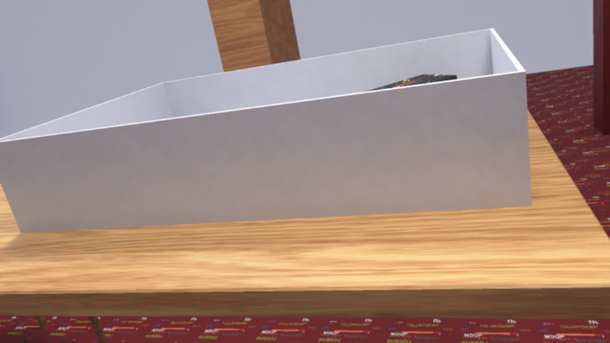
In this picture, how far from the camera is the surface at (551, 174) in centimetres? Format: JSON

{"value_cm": 49.1}

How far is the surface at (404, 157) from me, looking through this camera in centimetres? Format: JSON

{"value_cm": 45.1}

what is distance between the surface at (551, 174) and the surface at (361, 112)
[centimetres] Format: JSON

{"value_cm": 20.8}

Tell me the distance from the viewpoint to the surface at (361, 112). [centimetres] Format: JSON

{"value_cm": 44.7}

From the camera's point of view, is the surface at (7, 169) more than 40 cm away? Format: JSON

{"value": true}

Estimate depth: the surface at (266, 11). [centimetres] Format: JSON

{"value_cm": 183.8}

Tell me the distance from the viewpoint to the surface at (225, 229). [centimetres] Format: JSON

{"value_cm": 51.3}

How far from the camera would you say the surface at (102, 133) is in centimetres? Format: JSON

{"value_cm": 53.7}

